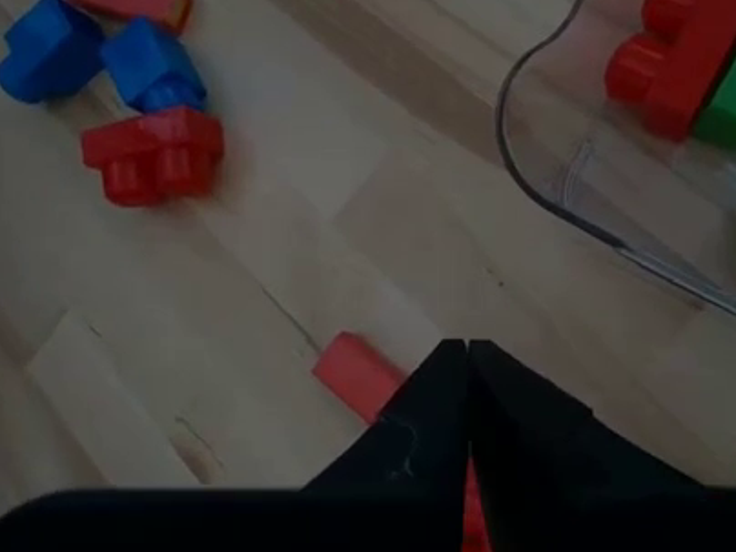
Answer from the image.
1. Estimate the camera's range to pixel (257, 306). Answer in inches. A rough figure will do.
Depth: 12 in.
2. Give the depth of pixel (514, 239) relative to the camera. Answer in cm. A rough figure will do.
I'd say 26 cm.
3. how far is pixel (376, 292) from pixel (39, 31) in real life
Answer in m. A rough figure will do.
approx 0.23 m
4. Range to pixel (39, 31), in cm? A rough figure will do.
Maybe 33 cm.
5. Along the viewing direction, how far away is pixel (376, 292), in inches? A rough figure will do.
Roughly 11 in.
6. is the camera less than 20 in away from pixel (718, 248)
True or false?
True.
